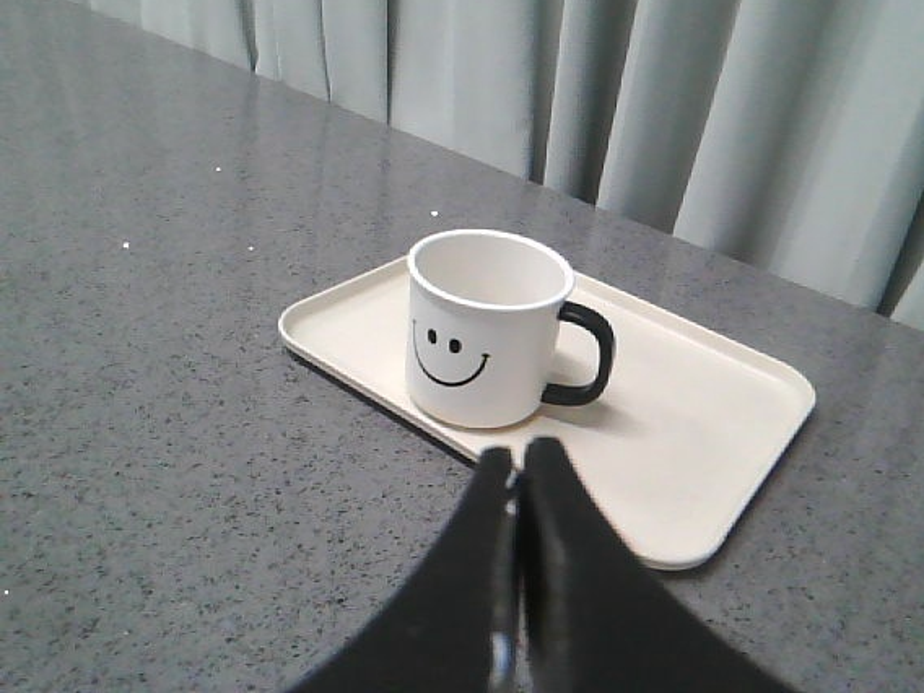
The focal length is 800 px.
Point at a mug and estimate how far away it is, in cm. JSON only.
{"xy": [490, 290], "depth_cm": 49.5}
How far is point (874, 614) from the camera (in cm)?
38.4
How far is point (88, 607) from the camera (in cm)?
33.2
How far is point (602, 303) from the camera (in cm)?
60.5
